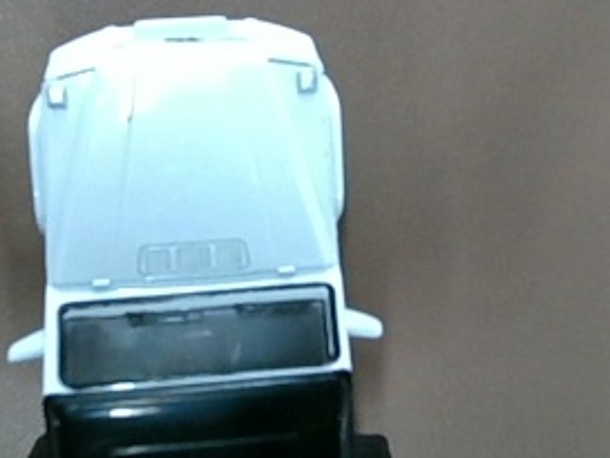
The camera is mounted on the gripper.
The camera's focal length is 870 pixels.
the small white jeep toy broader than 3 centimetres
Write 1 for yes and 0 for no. 1
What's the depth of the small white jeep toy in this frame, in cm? 13.5 centimetres
